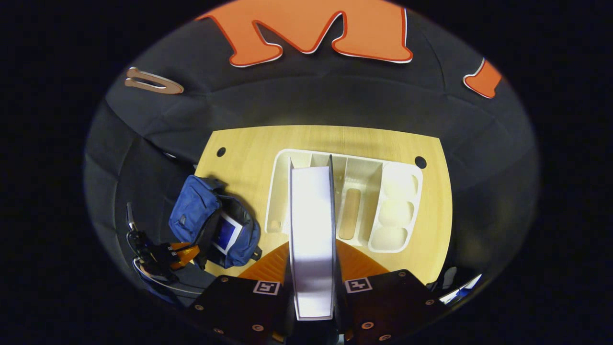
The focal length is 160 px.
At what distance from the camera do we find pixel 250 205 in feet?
1.701

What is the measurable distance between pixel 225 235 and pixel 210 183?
0.221m

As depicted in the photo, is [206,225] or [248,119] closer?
[206,225]

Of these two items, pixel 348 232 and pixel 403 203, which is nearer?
pixel 403 203

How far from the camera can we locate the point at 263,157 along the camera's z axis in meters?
0.580

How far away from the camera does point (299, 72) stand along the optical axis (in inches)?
10.48

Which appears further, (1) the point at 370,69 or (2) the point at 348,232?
(2) the point at 348,232

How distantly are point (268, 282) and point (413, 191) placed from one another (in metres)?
0.344

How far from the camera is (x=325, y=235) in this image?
111 millimetres

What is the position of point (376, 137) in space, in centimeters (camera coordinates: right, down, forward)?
(27.1, -17.3, 54.1)

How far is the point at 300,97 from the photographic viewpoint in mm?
381

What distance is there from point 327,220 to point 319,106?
415mm

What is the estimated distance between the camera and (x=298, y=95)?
365 millimetres

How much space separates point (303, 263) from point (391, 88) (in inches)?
15.83

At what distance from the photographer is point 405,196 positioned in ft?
0.956

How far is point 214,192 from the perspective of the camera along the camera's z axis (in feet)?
1.534

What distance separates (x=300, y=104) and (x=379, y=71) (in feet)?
0.861

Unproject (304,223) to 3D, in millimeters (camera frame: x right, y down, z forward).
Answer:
(-2, 42, 116)

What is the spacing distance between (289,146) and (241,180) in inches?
9.44

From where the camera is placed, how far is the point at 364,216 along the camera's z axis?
0.427 metres

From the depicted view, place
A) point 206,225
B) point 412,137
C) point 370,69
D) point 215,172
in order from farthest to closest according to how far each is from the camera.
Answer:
point 215,172, point 412,137, point 206,225, point 370,69

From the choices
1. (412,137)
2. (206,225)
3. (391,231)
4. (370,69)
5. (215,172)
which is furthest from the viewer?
(215,172)

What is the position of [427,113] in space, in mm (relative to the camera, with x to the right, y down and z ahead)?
(358, -211, 317)
